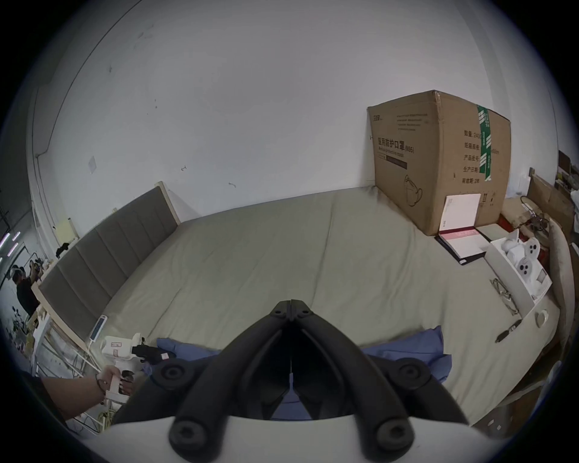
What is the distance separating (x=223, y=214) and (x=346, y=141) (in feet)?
2.998

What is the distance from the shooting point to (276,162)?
3.239 ft

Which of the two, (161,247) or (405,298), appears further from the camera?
(161,247)

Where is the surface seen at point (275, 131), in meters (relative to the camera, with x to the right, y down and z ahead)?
(-0.083, -0.583, 0.889)

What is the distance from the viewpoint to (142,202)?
0.877 meters

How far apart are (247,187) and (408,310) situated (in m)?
1.061

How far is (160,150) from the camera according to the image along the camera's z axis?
945 mm

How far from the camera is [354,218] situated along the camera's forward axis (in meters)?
0.703

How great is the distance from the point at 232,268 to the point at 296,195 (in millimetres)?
673

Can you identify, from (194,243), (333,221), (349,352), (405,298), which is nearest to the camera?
(349,352)

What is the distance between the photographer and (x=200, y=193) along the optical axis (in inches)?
44.05

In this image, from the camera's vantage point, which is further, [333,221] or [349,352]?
[333,221]

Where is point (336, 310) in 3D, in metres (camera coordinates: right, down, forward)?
(0.112, 0.185, 0.367)

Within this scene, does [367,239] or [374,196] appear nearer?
[367,239]

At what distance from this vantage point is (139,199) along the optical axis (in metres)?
0.851

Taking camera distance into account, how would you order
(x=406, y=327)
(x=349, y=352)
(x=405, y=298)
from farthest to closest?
(x=405, y=298), (x=406, y=327), (x=349, y=352)

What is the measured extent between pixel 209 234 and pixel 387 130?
3.521ft

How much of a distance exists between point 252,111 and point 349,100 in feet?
1.848

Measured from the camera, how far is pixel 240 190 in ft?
3.583

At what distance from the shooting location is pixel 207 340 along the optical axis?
1.134 ft

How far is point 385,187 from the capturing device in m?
0.842

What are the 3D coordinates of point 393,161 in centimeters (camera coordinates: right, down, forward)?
(49.8, -33.4, 67.4)

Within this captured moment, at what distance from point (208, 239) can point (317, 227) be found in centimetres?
55.8
